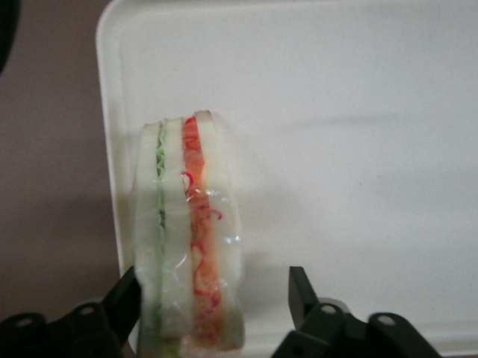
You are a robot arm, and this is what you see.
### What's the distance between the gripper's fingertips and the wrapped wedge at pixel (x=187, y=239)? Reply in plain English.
Measured from the fingertips, the wrapped wedge at pixel (x=187, y=239) is 4.6 cm away.

